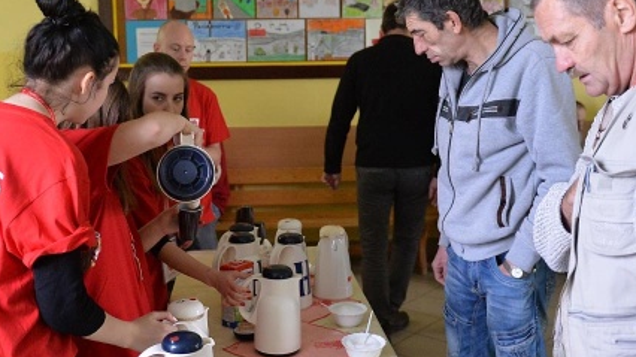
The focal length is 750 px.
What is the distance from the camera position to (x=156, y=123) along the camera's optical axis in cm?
159

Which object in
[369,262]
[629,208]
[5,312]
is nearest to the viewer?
[629,208]

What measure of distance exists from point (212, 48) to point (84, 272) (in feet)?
11.4

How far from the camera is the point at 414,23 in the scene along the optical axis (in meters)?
2.07

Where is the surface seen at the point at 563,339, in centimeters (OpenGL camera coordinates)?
(46, -30, -138)

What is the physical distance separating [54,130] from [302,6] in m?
3.52

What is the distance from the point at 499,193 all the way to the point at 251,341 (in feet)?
2.45

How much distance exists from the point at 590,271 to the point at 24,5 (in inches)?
169

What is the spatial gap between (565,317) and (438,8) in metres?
0.97

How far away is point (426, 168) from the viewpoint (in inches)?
142

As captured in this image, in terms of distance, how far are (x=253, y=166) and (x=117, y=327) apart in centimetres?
340

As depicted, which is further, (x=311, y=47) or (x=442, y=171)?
(x=311, y=47)

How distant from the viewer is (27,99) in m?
1.41

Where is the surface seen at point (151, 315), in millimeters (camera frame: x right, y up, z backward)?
(-338, -279, -1531)

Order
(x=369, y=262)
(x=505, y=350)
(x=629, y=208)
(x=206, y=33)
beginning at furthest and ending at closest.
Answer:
(x=206, y=33), (x=369, y=262), (x=505, y=350), (x=629, y=208)

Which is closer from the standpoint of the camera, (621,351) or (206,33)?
(621,351)

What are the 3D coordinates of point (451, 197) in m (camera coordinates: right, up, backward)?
(0.38, -0.06, -2.11)

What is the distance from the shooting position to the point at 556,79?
189 centimetres

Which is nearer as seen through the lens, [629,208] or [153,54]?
[629,208]

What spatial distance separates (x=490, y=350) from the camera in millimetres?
2131

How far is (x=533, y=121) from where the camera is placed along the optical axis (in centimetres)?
189

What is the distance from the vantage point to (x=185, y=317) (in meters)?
1.61

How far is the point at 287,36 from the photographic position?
4.75 metres
